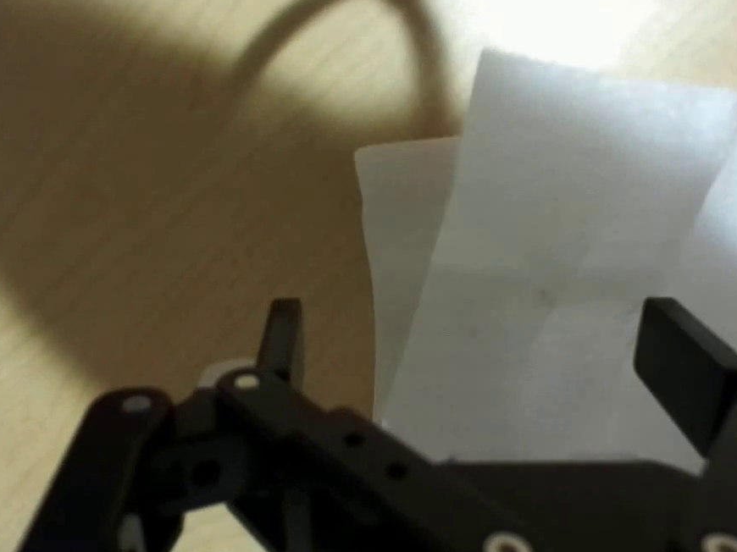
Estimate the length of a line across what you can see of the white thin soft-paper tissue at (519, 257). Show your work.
Actual size ≈ 7.6 cm
Opposite edges: (439, 235), (650, 293)
Size in pixels = sqrt((650 - 439)^2 + (293 - 235)^2) = 219 px
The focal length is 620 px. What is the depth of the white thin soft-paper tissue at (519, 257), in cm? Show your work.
Distance from the camera = focal length * actual size / size in pixels = 620 * 7.6 / 219 = 21.5 cm
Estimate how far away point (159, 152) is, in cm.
27.2
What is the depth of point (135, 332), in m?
0.286
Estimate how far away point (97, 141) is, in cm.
28.0
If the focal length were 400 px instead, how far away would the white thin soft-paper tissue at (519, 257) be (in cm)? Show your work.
Distance from the camera = focal length * actual size / size in pixels = 400 * 7.6 / 219 = 13.9 cm
